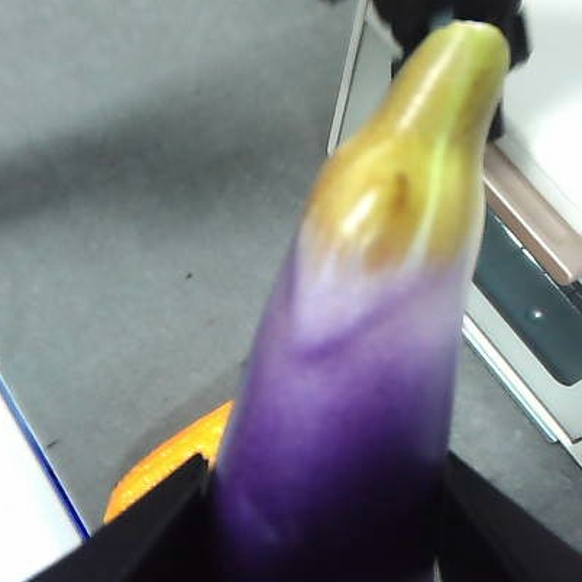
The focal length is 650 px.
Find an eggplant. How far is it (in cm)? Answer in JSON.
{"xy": [330, 458], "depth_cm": 8.8}
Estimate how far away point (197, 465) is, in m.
0.114
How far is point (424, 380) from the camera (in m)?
0.092
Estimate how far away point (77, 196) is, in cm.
53.3
